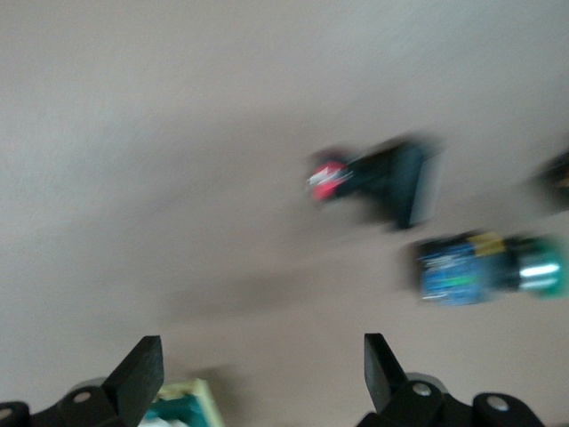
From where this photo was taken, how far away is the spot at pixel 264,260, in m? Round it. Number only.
0.23
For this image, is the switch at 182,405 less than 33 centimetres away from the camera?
Yes
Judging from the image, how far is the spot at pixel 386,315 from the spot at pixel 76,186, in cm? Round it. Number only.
23
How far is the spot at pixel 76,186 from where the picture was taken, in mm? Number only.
221
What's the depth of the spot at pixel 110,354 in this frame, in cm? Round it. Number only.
27
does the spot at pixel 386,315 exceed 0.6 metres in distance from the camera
No
